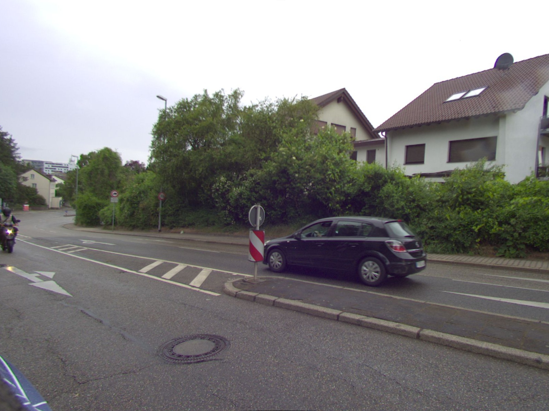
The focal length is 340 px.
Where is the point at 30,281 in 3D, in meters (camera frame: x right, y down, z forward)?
(-5.27, 1.60, 7.53)

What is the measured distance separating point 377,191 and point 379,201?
960 millimetres

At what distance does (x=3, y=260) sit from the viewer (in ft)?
36.0

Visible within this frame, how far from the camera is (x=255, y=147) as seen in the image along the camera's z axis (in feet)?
63.9

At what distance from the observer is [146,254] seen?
1263cm

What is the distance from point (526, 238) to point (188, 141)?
752 inches

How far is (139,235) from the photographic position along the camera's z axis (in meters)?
26.0

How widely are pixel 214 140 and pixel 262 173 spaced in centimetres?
521

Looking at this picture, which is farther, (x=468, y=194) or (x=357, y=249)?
(x=468, y=194)

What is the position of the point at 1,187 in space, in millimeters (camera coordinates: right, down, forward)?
(-62282, -3923, 79710)

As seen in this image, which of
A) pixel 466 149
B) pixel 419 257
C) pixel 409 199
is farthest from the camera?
pixel 466 149

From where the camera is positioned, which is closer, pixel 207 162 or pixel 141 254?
pixel 141 254

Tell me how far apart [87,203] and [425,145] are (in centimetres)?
3997

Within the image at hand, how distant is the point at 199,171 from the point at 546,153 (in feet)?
72.4

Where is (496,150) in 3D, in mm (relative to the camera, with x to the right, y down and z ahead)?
(12691, -3043, 19239)

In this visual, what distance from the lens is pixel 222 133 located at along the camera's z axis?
22.5m

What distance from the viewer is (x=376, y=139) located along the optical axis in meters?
30.8

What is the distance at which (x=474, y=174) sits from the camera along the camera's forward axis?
12.8 meters

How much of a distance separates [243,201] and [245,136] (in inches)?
151

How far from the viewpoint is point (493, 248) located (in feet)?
38.5

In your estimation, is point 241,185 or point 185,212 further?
point 185,212

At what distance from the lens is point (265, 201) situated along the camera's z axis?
19.2 metres

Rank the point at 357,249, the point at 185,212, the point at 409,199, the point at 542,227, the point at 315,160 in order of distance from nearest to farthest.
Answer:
1. the point at 357,249
2. the point at 542,227
3. the point at 409,199
4. the point at 315,160
5. the point at 185,212
